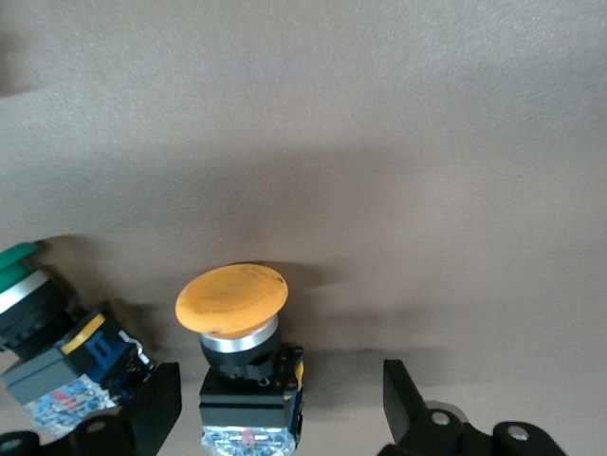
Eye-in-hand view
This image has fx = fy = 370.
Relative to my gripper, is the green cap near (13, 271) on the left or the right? Left
